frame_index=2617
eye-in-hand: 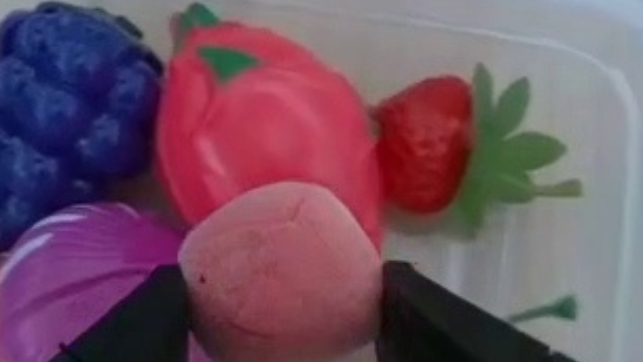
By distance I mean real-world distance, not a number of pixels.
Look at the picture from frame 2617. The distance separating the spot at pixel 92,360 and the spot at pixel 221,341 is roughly 31 mm.
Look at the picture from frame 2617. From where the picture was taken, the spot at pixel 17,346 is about 123 mm away.
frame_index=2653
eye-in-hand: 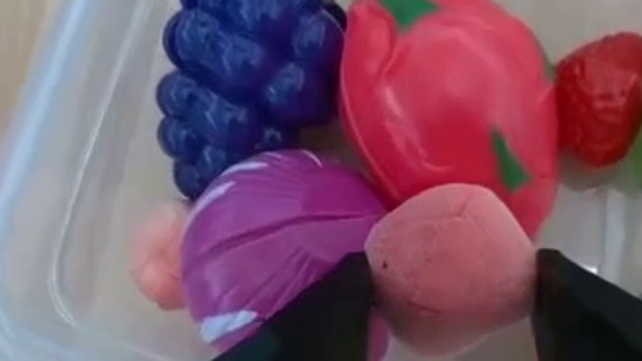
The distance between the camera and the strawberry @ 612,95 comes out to 121 mm.
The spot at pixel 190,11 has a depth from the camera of 137 mm.
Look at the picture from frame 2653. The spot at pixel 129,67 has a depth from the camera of 198 mm.
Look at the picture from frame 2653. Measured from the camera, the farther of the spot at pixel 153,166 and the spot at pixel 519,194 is the spot at pixel 153,166.
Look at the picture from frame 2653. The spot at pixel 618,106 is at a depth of 121 mm.
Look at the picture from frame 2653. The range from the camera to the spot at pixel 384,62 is 115 mm.
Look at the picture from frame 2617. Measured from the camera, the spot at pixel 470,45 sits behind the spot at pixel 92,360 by 127 mm.
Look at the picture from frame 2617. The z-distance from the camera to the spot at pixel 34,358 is 123 mm.
